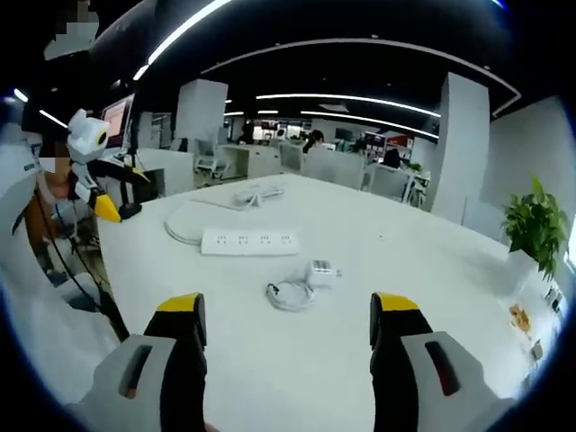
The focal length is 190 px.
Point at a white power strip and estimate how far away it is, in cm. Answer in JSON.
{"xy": [219, 242], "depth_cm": 36.9}
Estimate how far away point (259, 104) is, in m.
5.041
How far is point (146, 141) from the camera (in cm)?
405.6
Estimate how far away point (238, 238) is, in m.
0.388
